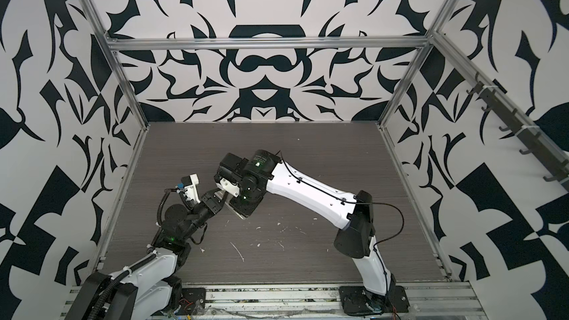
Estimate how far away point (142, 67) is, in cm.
103.4
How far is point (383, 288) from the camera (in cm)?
62.1
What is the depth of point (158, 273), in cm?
56.4
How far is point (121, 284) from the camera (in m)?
0.44
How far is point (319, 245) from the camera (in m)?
0.86
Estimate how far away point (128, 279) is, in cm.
46.9
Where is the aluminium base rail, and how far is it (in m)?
(433, 300), 0.774 m
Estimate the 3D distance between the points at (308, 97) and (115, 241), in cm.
97.1
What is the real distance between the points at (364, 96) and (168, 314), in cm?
112.4
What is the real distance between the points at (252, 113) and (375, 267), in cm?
83.3
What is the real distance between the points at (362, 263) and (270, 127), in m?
0.77
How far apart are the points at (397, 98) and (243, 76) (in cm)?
69.6
